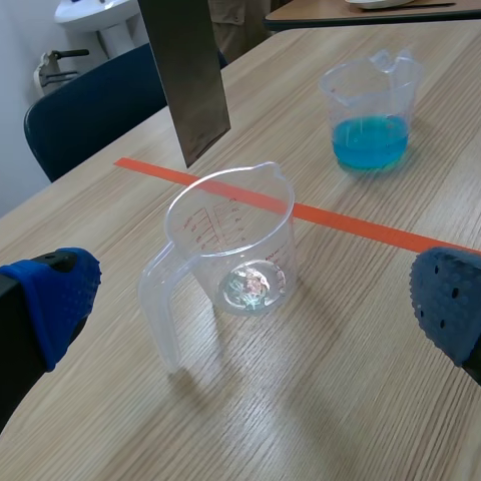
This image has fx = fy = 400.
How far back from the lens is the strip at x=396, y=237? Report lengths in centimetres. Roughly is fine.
It's roughly 33 cm from the lens.
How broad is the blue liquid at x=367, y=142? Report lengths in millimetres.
My estimate is 73 mm.
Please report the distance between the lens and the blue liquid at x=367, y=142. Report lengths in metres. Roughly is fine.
The blue liquid at x=367, y=142 sits about 0.39 m away.
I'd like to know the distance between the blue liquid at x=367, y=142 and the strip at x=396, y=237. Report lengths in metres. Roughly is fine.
I get 0.11 m.
